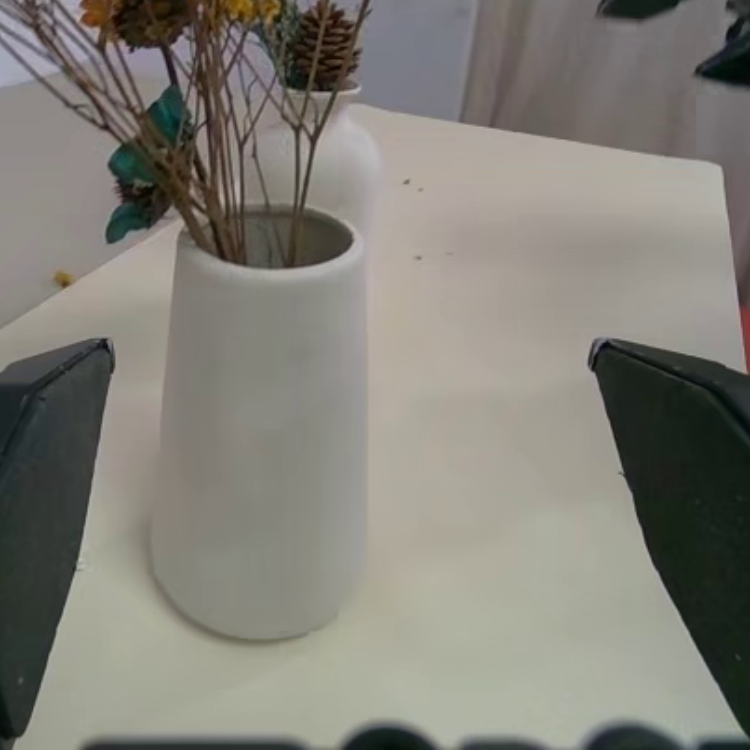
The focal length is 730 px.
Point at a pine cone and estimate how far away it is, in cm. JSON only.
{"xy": [339, 56], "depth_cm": 37.0}
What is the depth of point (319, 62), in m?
0.37
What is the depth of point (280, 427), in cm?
21.7
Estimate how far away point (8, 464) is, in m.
0.07
